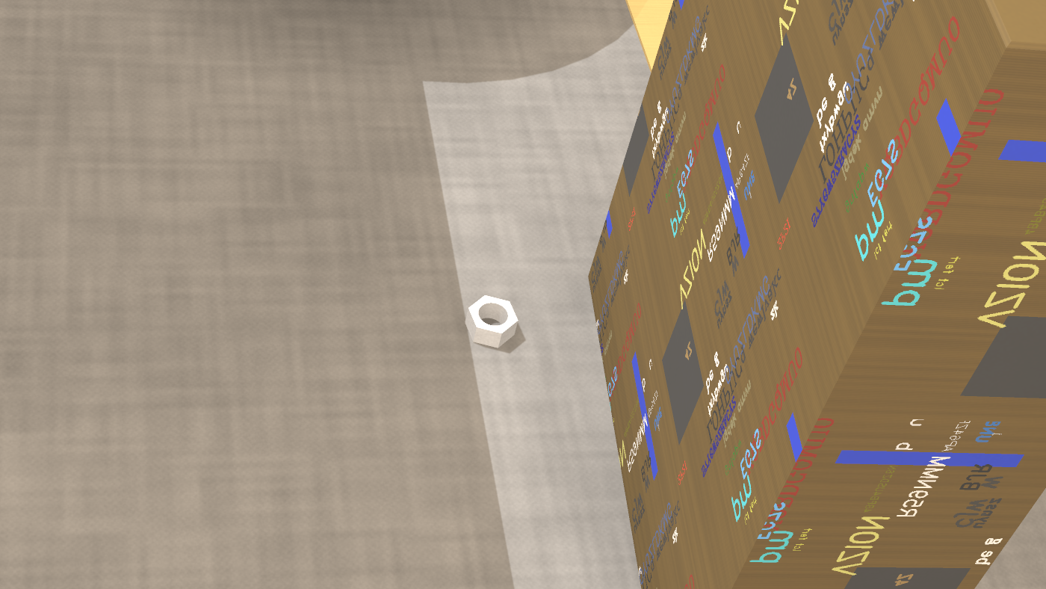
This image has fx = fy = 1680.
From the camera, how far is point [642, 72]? 57.9 cm
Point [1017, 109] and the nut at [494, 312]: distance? 24.3 cm
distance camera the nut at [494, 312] 49.0 cm
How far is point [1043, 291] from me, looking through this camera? 30.0 cm
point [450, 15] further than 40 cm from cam yes
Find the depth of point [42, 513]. 42.3 cm
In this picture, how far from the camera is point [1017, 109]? 26.5 cm
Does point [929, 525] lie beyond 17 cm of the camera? yes
